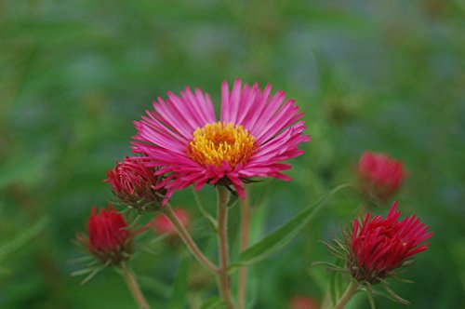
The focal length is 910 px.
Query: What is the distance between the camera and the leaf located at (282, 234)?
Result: roughly 207 mm
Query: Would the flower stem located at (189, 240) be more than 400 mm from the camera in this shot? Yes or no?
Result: no
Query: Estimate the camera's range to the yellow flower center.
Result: roughly 217 mm
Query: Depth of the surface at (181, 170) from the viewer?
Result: roughly 190 mm
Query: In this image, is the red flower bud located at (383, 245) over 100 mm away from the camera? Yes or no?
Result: yes
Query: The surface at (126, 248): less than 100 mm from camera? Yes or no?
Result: no
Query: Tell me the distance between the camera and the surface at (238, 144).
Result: roughly 217 mm
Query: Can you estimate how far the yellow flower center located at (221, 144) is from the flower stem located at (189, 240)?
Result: roughly 25 mm
